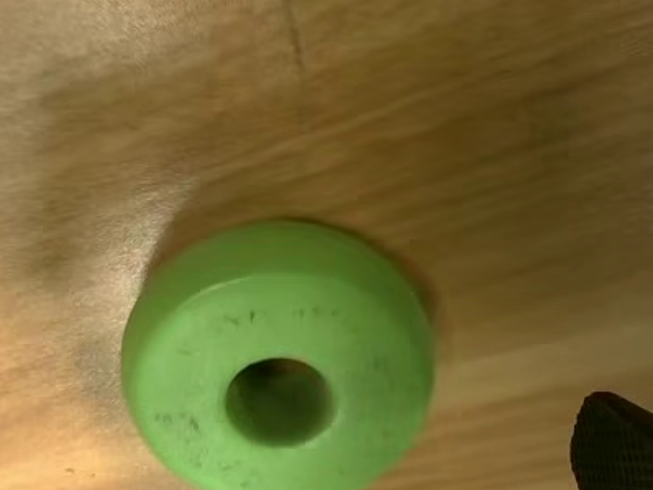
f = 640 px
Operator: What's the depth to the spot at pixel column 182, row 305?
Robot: ~9.6 centimetres
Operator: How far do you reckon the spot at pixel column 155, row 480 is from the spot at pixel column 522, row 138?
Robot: ~10.0 centimetres
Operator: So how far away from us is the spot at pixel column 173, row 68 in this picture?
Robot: ~9.8 centimetres
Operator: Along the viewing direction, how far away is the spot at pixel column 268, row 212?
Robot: ~11.1 centimetres
